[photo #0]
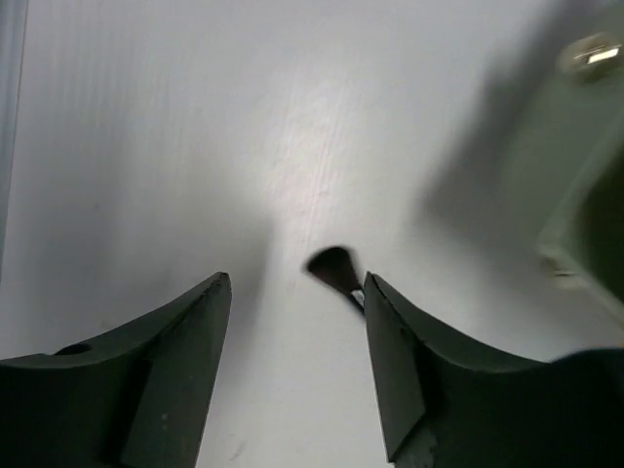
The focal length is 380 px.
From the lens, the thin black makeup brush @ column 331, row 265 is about 25.5 cm away.
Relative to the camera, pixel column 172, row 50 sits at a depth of 21.0 cm.
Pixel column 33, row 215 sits 20.3 cm from the camera.
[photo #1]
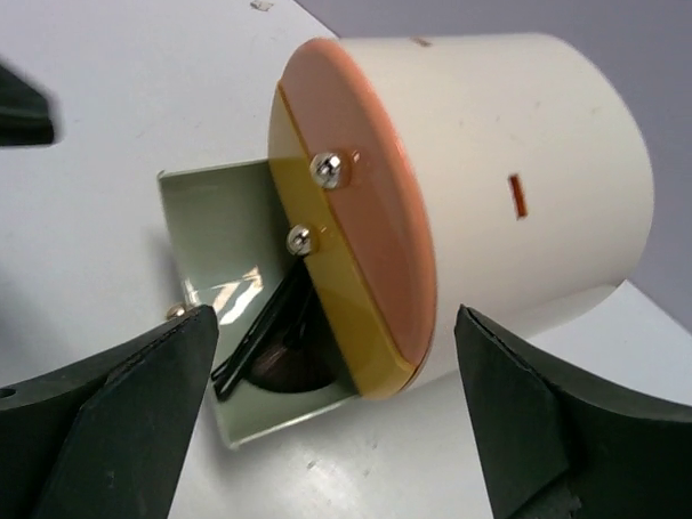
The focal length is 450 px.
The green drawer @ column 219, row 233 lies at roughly 39.4 cm from the camera.
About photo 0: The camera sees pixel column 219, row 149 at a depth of 22.5 cm.
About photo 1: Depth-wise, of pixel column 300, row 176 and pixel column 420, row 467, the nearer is pixel column 300, row 176.
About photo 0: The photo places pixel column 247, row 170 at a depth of 23.1 cm.
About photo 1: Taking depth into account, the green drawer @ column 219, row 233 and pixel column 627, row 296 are 47.0 cm apart.
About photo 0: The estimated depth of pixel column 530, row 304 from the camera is 30.8 cm.
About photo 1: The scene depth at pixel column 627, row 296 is 52.2 cm.
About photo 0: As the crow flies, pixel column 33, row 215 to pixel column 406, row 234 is 22.5 cm.
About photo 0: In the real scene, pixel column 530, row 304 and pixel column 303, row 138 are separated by 22.8 cm, point to point.
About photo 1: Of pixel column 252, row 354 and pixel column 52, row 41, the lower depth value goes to pixel column 252, row 354.
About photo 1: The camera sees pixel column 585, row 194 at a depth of 23.5 cm.
